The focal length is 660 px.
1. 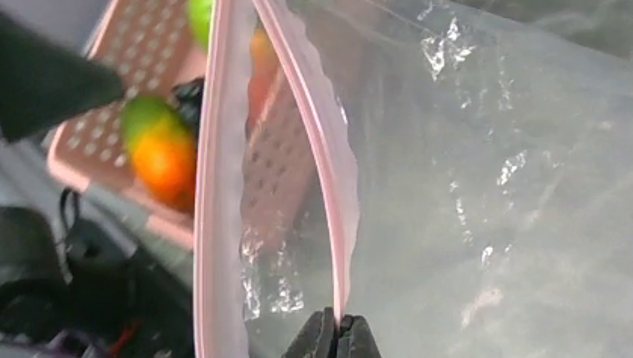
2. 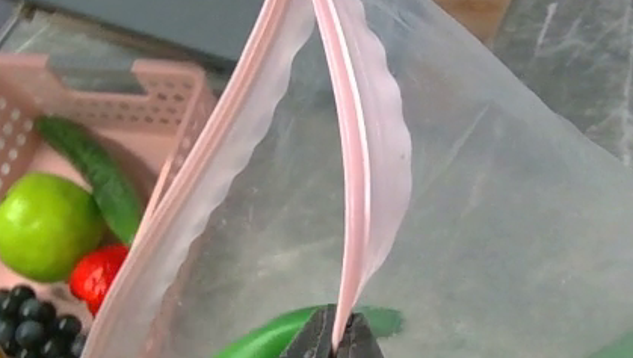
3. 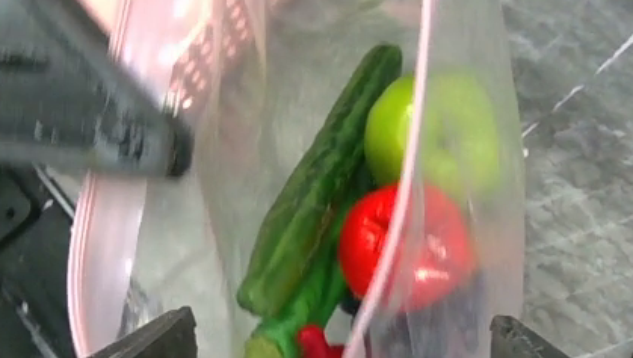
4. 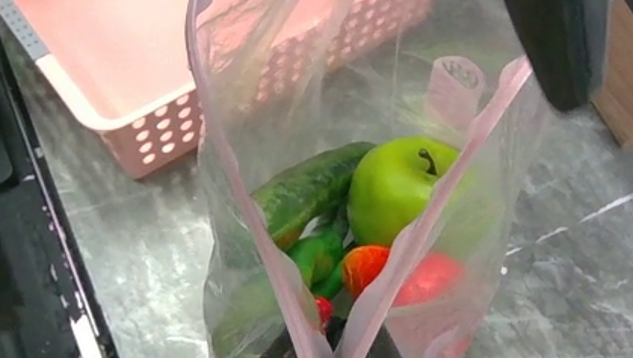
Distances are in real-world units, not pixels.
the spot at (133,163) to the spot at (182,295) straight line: 9.0 cm
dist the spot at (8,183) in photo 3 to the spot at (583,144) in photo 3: 39.1 cm
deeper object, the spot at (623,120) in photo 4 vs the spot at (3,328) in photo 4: the spot at (623,120) in photo 4
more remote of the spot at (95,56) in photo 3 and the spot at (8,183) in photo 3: the spot at (8,183) in photo 3
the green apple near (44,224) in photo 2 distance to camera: 46.7 cm
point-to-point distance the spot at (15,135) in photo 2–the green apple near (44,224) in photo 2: 14.7 cm
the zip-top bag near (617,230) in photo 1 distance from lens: 36.7 cm
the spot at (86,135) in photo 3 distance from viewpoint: 15.6 cm
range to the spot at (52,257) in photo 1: 47.8 cm
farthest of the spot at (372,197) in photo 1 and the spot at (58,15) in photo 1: the spot at (58,15) in photo 1
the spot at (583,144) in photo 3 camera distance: 43.3 cm
